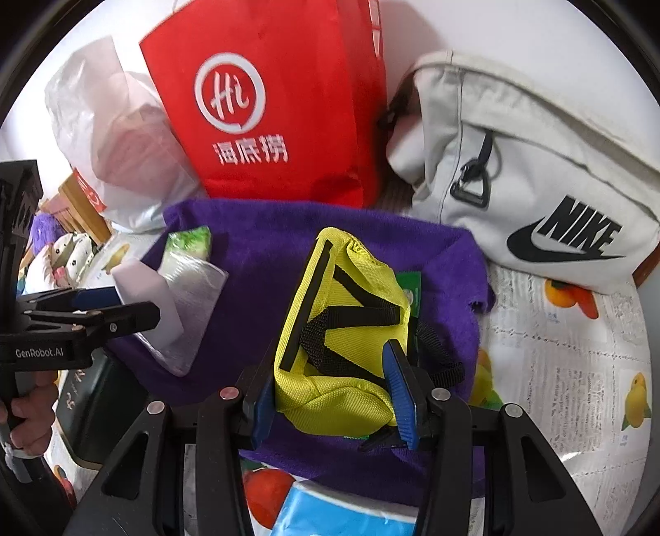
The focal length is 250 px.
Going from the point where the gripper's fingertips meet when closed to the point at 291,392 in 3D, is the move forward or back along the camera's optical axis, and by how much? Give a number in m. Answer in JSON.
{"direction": "back", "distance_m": 0.044}

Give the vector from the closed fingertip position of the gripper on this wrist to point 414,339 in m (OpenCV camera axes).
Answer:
(0.048, 0.000, 0.021)

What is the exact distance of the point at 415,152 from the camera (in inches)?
7.86

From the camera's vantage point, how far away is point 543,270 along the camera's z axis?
0.594 ft

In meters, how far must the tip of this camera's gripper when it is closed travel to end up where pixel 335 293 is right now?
0.03

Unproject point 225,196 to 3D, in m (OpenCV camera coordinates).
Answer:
(-0.142, -0.109, 0.292)

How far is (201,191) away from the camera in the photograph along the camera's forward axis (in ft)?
1.05

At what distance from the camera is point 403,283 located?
19.6cm

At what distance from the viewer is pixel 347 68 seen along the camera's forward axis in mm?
137

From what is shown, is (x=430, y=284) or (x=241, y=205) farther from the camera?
(x=241, y=205)

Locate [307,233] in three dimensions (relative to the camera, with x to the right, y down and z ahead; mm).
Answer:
(-29, -47, 252)

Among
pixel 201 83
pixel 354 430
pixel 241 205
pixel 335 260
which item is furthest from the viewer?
pixel 241 205

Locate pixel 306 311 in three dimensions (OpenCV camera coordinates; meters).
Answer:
(-0.013, 0.013, 0.108)

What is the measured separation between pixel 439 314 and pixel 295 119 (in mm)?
193

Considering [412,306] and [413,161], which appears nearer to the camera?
[412,306]

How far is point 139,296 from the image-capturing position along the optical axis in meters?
0.13

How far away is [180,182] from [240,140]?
147 millimetres

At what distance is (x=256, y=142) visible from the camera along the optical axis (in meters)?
0.21

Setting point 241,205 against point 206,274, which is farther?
point 241,205

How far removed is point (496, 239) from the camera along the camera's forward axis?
0.613 ft

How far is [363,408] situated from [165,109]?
0.35 meters

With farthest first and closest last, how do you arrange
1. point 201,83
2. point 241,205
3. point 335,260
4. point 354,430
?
point 241,205
point 201,83
point 335,260
point 354,430

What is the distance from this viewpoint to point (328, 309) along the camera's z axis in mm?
119

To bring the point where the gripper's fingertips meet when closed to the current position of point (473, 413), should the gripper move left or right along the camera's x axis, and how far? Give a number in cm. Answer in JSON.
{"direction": "right", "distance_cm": 4.6}

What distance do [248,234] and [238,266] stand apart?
0.139 ft

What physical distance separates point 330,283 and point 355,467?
114 mm
